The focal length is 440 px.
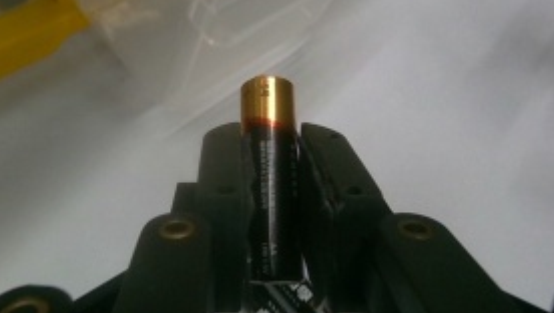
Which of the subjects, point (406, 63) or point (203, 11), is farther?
point (406, 63)

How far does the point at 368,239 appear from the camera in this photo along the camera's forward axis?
0.07 meters

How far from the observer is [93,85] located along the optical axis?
21.6 centimetres

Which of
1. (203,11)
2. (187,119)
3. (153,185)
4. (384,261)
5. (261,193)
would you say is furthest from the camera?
(187,119)

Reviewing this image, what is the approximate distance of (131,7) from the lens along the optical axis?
161mm

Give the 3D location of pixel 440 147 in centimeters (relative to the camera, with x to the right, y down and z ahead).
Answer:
(10.0, -0.6, 28.1)

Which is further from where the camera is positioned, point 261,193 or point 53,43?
point 53,43

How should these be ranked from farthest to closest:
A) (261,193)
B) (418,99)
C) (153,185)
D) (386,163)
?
(418,99), (386,163), (153,185), (261,193)

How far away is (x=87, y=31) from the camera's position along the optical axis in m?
0.23

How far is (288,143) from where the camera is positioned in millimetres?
96

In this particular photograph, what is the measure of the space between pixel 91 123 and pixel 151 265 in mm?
167

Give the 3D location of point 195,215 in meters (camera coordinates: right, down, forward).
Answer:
(-0.014, 0.010, 0.071)

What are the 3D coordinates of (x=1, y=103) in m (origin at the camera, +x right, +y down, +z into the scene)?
(-0.133, -0.025, 0.195)

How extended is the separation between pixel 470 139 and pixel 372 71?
0.249 feet

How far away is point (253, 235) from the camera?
0.295ft

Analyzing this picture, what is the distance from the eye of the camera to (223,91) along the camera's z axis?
0.795 feet

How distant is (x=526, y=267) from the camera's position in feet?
0.87

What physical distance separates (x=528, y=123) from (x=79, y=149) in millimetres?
291

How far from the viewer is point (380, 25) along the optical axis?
0.31 metres

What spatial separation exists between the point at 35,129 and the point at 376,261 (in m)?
0.18

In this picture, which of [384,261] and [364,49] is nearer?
[384,261]

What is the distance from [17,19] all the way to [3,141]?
58 mm

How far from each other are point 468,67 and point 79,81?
0.26m
